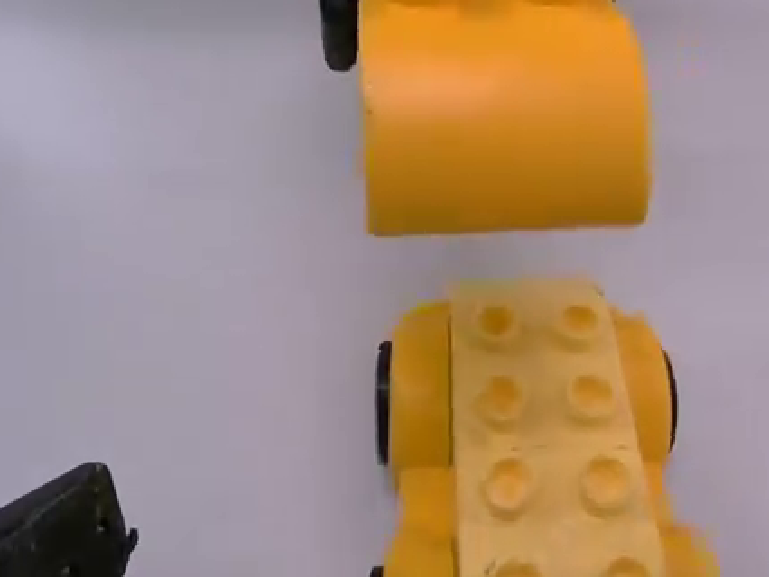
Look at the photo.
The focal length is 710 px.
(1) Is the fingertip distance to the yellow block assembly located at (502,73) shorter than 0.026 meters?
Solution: nope
